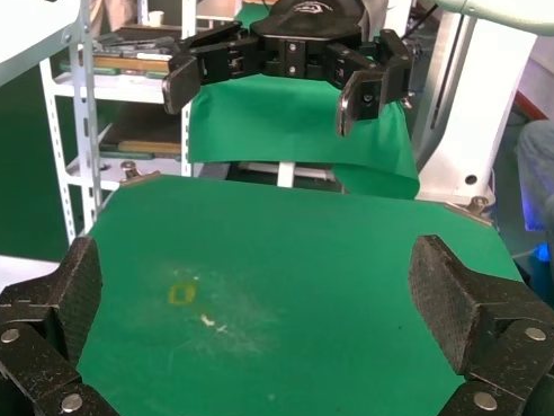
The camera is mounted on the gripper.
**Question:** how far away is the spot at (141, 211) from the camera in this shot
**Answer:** 656 mm

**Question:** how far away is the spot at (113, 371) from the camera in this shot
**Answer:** 441 mm

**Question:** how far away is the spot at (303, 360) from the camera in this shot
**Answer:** 488 mm

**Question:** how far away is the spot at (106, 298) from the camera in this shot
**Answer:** 517 mm

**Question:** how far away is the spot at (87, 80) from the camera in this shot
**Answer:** 566 mm

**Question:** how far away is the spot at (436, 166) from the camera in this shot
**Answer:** 1721 mm

